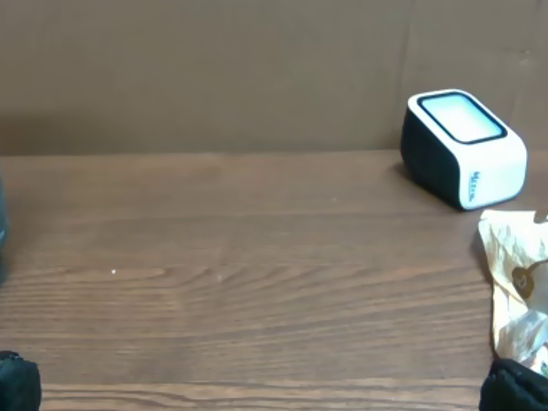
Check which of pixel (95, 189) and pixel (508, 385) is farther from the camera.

Pixel (95, 189).

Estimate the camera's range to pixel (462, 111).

51cm.

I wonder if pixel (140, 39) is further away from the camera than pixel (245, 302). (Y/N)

Y.

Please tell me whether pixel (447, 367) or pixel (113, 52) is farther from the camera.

Pixel (113, 52).

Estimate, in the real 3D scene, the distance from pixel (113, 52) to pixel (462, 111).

42cm.

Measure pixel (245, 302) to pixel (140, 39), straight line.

37cm.

